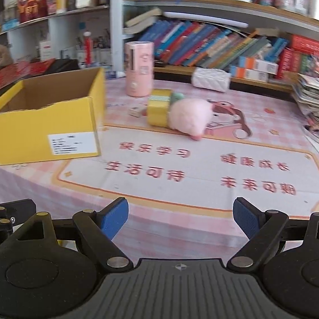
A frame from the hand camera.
Judging by the image, how wide do you think the yellow tape roll located at (159,107) is? Approx. 1.7 inches
I'd like the real length of the yellow tape roll located at (159,107), please. Approx. 3.1 inches
Between the pink plush toy located at (191,117) and the yellow tape roll located at (159,107), what's the distance? Approx. 2.7 inches
Which one is deeper in the image, the pink cylinder located at (139,68) or the white quilted pouch located at (210,79)? The white quilted pouch
The white quilted pouch located at (210,79) length? Approx. 5.0 inches
